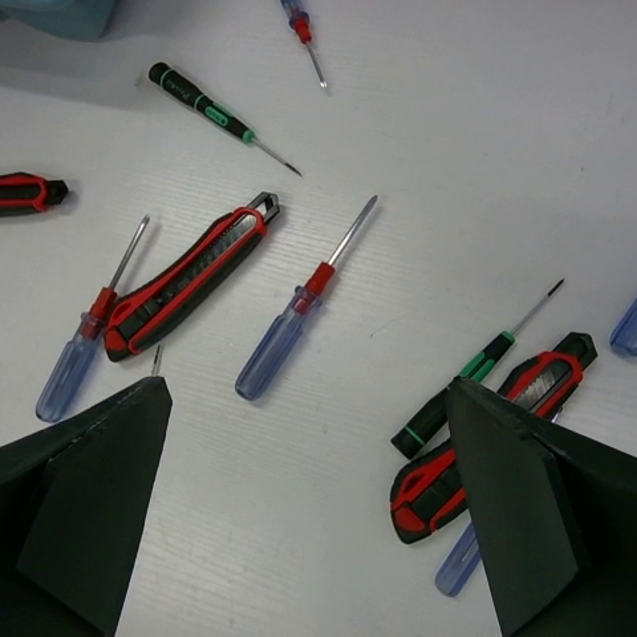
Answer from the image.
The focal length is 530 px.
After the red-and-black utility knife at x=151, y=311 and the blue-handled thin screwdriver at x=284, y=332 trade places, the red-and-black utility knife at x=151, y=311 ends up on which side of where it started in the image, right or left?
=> Right
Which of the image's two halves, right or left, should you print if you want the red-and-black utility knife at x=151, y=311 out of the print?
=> Right
